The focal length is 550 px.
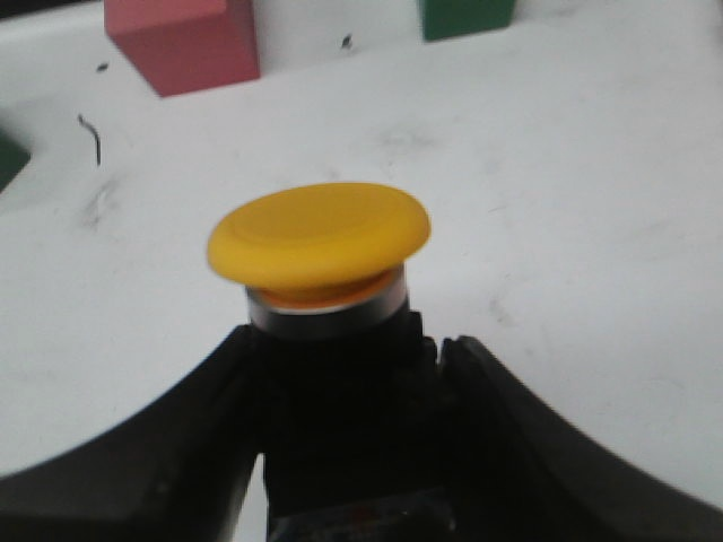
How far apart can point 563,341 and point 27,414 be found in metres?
0.271

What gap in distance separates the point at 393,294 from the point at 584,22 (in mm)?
276

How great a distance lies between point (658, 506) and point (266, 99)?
0.291 metres

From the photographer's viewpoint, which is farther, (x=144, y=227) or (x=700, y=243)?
(x=144, y=227)

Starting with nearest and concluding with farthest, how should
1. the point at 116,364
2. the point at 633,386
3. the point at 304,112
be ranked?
the point at 633,386 → the point at 116,364 → the point at 304,112

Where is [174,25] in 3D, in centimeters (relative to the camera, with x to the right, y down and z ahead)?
(-8.9, -10.4, 26.4)

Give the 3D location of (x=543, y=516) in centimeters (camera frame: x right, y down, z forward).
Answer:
(2.3, 3.5, 7.2)

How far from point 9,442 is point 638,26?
1.300 feet

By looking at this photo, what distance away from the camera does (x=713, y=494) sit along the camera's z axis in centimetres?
24.6

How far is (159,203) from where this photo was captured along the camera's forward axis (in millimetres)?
307

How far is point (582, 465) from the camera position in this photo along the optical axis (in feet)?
0.238

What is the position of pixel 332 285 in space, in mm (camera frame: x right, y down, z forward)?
(-5, 7, 92)

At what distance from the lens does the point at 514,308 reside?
0.902ft

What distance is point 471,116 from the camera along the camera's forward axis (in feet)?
0.994

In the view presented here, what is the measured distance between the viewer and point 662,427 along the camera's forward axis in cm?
25.5

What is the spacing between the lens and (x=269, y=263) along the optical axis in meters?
0.089

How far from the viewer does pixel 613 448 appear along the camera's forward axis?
25.5 cm

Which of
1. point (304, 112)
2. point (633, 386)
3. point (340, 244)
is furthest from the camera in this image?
point (304, 112)

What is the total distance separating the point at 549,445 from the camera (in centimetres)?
7.7

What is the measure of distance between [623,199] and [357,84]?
0.507ft

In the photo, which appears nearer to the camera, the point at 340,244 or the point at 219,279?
the point at 340,244

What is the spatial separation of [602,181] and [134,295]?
0.252 metres

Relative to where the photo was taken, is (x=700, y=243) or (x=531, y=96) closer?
(x=700, y=243)
